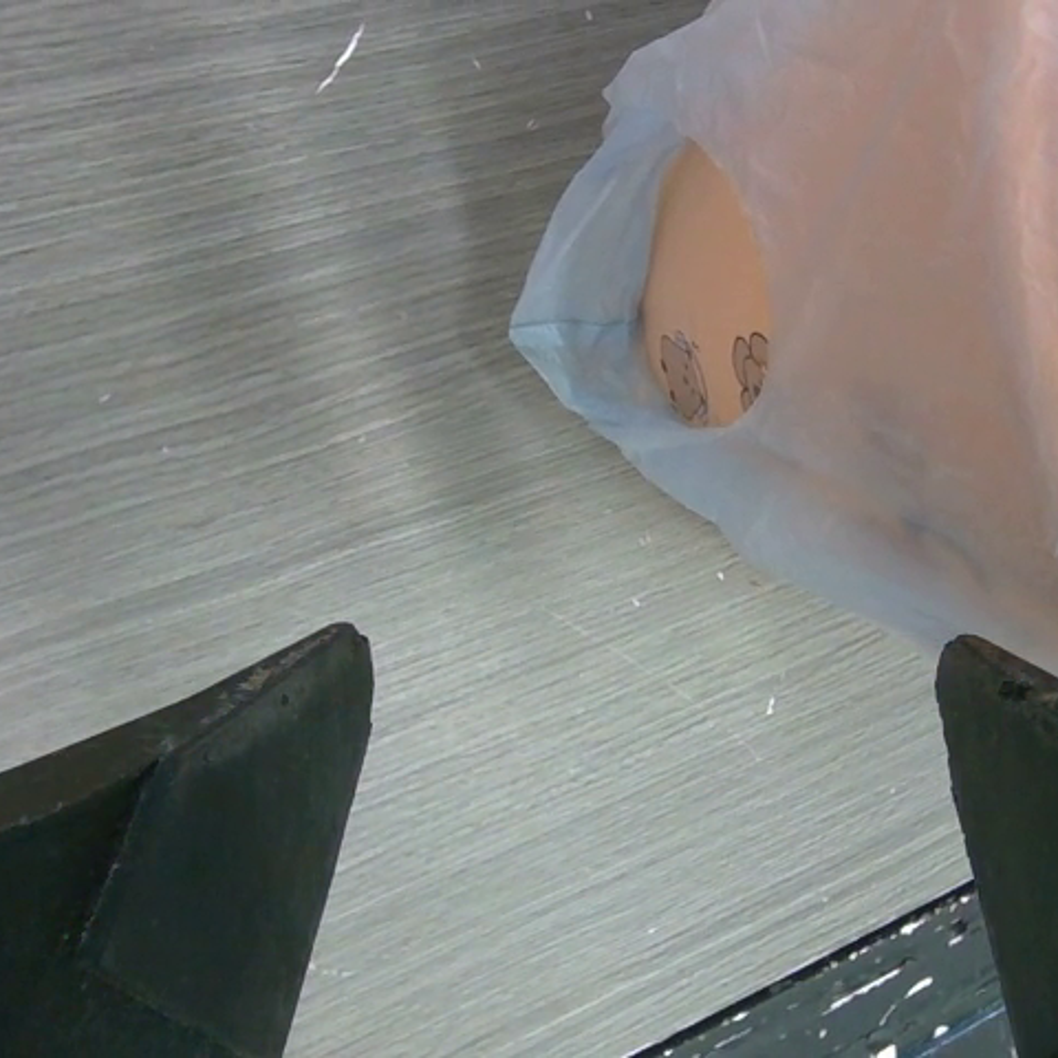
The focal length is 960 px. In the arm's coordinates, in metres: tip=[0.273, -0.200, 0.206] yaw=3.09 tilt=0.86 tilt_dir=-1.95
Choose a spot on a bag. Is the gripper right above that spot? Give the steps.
Bag: pixel (937, 463)
Where the gripper would land: (463, 551)
Offset right in the image ≈ 0.039 m
Offset up in the image ≈ 0.029 m
Image right, in the arm's axes = (cos(yaw), sin(yaw)) = (cos(3.09), sin(3.09)) = (-0.999, 0.052)
Image up, in the arm's axes = (-sin(yaw), cos(yaw)) = (-0.052, -0.999)
Move = offset right · image right + offset up · image up = 0.039 · (-0.999, 0.052) + 0.029 · (-0.052, -0.999) = (-0.040, -0.027) m
Target = tip + move = (0.273, -0.200) + (-0.040, -0.027) = (0.233, -0.227) m
Length of the move = √((-0.040)² + (-0.027)²) = 0.048 m
Lined up (within 0.02 m)? 0.048 ≥ 0.02, so no
